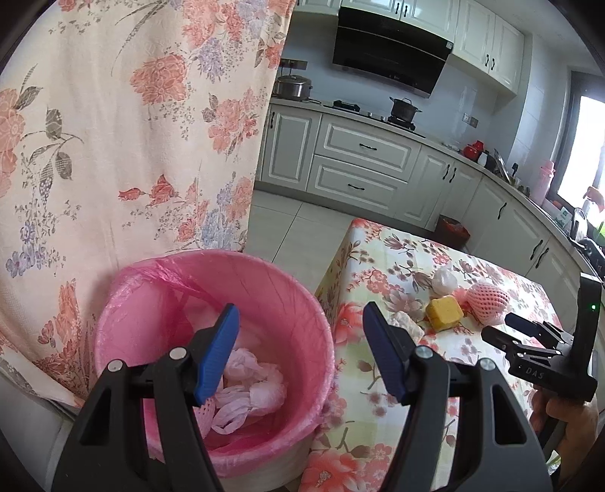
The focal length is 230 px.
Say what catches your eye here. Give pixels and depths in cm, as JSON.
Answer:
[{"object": "pink bin", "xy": [264, 315], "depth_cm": 32.0}]

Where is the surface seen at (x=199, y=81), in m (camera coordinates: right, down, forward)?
(-0.149, -0.247, 0.253)

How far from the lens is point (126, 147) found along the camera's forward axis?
0.194 metres

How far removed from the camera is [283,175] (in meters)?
1.767

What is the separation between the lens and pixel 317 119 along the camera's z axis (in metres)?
1.458

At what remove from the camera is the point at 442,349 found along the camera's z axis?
0.956 feet

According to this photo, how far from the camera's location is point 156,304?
25.1 cm

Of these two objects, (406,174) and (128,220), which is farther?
(406,174)

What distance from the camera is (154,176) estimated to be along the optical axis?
25.5 centimetres

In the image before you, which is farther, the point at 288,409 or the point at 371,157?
the point at 371,157

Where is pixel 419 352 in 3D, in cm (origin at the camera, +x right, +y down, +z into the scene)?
(4.4, 3.8, 7.3)

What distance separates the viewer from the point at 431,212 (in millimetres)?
1645

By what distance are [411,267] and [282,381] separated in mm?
334

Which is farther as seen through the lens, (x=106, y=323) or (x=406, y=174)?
(x=406, y=174)

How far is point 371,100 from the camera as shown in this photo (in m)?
1.677

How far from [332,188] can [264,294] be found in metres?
1.562

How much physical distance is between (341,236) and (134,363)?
148.4cm

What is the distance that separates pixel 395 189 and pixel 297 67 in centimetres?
141.2
